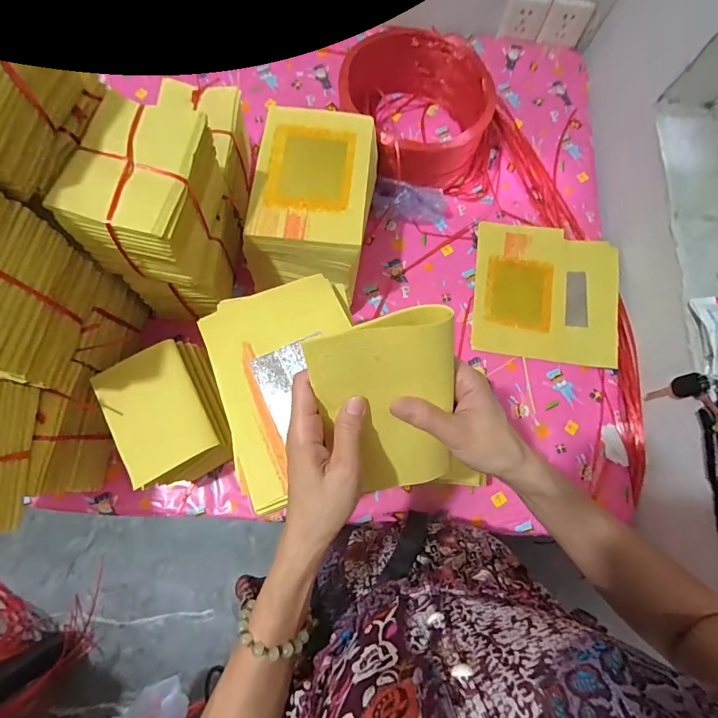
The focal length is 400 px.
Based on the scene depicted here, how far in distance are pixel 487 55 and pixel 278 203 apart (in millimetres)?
676

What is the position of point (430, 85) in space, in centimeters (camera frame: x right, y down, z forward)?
(14.1, -54.2, 79.4)

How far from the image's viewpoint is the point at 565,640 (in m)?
0.231

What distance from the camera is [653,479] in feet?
2.009

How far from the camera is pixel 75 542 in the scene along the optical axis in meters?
1.224

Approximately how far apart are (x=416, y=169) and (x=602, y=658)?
2.353 ft

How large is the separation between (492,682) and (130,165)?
0.539 meters

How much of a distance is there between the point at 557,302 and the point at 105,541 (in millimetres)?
1418

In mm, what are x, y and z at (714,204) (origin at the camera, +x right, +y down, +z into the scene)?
(564, -245, 638)

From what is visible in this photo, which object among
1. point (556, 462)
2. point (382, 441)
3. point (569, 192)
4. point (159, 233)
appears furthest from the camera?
point (569, 192)

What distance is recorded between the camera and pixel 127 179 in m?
0.423

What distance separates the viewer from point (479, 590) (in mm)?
318

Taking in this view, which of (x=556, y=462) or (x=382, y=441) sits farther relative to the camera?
(x=556, y=462)

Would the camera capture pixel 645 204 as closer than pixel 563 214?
Yes

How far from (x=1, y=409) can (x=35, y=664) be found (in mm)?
1180

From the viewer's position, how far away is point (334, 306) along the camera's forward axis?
0.480 metres

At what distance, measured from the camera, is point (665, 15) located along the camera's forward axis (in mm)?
671

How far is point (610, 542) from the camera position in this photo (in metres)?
0.325

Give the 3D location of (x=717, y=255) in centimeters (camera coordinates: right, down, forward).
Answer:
(54.6, -15.7, 61.0)

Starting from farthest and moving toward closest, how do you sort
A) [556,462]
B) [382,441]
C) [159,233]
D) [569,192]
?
[569,192], [556,462], [159,233], [382,441]

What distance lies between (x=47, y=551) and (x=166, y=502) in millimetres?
989

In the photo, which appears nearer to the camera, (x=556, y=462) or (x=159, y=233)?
(x=159, y=233)

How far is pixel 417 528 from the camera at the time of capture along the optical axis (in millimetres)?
474
